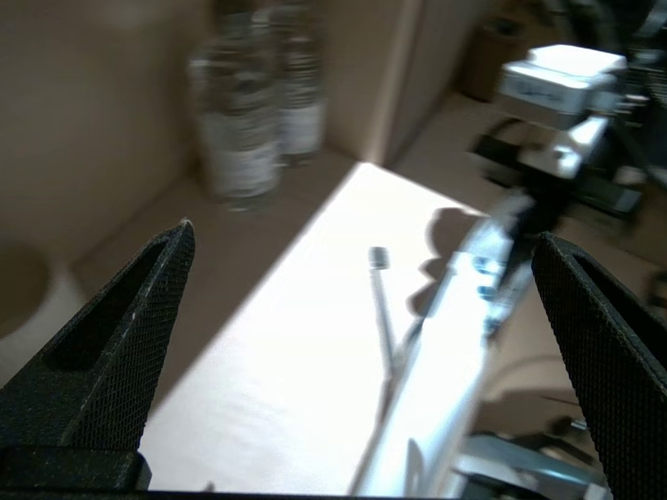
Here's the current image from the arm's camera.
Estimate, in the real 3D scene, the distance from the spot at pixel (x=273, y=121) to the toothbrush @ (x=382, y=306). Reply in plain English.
The spot at pixel (x=273, y=121) and the toothbrush @ (x=382, y=306) sit about 186 millimetres from each other.

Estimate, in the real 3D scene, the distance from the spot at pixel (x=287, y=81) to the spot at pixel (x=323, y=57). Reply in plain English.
The spot at pixel (x=287, y=81) and the spot at pixel (x=323, y=57) sit about 42 millimetres from each other.

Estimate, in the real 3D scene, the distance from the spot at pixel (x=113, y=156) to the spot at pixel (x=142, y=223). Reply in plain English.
The spot at pixel (x=113, y=156) and the spot at pixel (x=142, y=223) sit about 72 millimetres from each other.

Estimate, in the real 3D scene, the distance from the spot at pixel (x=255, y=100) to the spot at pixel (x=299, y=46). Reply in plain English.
The spot at pixel (x=255, y=100) and the spot at pixel (x=299, y=46) sit about 80 millimetres from each other.

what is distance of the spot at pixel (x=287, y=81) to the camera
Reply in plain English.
Looking through the camera, the spot at pixel (x=287, y=81) is about 417 millimetres away.

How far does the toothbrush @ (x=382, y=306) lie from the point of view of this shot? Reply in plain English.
From the lens, the toothbrush @ (x=382, y=306) is about 395 millimetres away.

